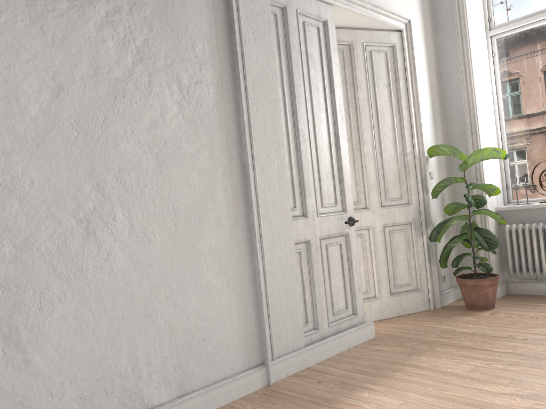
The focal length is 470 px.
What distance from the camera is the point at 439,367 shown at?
10.2ft

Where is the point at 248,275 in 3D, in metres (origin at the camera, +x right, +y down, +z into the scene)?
(-0.16, 0.44, 3.09)

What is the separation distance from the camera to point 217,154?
2.99 metres

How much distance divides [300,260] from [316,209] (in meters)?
0.43

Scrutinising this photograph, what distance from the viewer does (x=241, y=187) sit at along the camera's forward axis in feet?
10.2

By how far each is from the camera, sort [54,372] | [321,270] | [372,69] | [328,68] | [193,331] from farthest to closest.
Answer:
[372,69], [328,68], [321,270], [193,331], [54,372]

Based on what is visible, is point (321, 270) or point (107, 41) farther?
point (321, 270)

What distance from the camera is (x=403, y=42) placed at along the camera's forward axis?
4725mm

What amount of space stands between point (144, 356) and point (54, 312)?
551 millimetres

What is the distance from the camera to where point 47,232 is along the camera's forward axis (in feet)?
7.36

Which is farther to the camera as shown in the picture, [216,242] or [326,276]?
[326,276]

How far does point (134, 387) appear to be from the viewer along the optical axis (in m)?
2.49

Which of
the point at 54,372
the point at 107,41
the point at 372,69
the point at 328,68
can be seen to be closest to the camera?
the point at 54,372

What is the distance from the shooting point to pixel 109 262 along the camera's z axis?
245 centimetres

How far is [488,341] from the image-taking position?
11.7ft

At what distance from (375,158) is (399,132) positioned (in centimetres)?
42

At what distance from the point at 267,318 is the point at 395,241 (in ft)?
6.39

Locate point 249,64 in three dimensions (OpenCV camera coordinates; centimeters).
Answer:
(-16, -99, 324)

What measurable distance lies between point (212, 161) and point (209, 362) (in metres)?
1.23

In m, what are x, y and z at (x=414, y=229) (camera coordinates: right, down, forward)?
(1.40, 0.21, 4.69)

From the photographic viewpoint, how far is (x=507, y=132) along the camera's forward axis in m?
5.24

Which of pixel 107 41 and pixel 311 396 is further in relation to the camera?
pixel 311 396

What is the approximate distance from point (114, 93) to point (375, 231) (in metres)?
2.83
